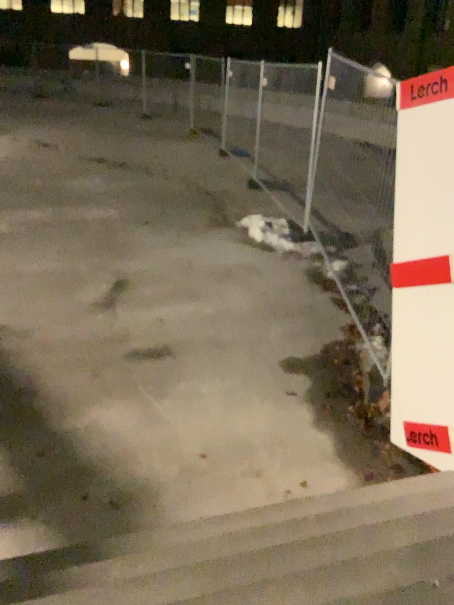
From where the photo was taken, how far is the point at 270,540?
8.08 feet

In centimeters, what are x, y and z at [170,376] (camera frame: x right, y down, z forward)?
(-39, 52, 444)

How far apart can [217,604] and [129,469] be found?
170 centimetres

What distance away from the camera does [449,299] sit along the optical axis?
3.35m

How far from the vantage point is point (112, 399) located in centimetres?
412

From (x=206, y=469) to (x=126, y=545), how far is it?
3.18 ft

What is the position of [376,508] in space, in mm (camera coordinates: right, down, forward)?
(620, 856, 2632)

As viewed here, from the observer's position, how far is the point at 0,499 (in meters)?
3.20

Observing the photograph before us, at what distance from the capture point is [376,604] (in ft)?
5.70

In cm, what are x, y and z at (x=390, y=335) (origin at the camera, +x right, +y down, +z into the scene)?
(99, 20, 382)

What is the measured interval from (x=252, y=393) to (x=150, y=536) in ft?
5.67

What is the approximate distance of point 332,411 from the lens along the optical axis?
412 centimetres

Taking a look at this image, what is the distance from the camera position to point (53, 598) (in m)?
2.13

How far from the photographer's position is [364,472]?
353 centimetres

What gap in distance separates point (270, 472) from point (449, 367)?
113cm

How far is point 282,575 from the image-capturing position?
207 centimetres
